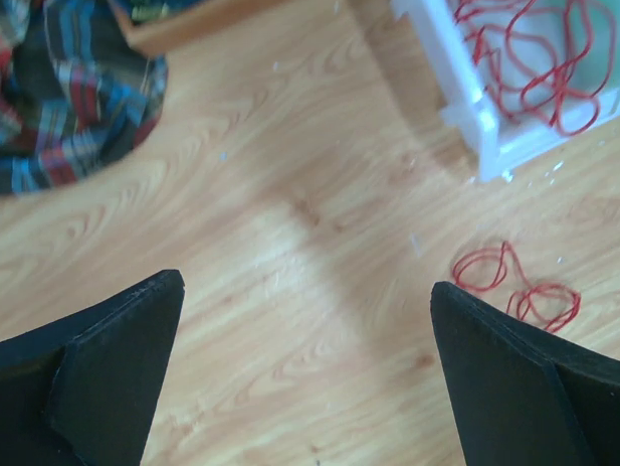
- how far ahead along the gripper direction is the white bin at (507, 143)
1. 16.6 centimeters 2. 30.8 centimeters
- 1.
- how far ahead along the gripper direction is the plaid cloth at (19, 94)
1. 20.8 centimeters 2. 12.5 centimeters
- 1.
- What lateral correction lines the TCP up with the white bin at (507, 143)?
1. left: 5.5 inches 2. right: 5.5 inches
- 2.
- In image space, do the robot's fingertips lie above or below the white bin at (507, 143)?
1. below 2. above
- 1.
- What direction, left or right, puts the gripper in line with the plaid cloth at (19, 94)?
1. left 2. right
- 1.
